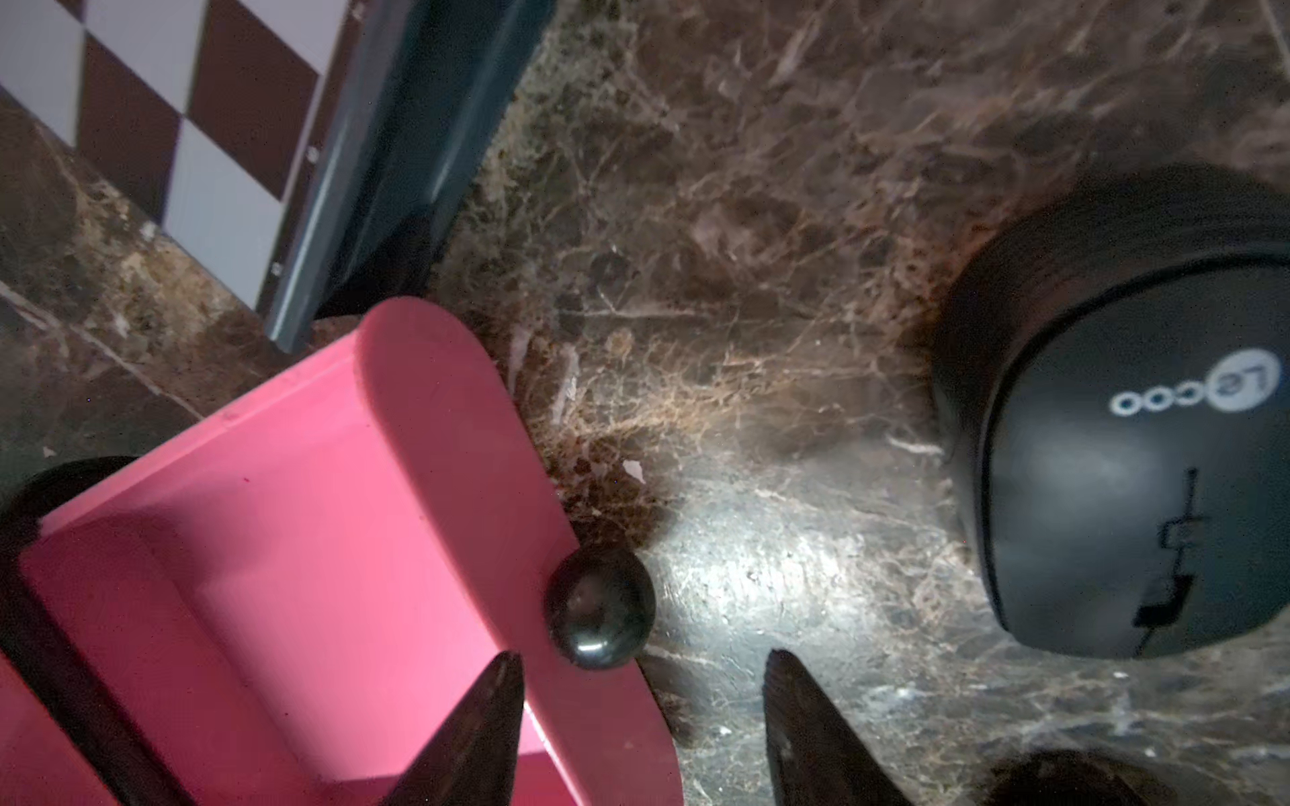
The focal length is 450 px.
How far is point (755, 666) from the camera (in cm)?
14.9
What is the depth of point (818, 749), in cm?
6.7
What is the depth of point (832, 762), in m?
0.064
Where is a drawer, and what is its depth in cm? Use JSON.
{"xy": [293, 558], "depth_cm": 17.3}
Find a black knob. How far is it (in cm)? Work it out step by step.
Pixel: (601, 607)
Edges: (544, 609), (655, 602)
Size in the image = sqrt((655 - 544)^2 + (609 - 602)^2) = 111 px
Actual size: about 3.0 cm
Depth = focal length * actual size / size in the image = 450 * 3.0 / 111 = 12.2 cm
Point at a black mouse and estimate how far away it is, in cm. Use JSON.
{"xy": [1131, 487], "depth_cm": 8.0}
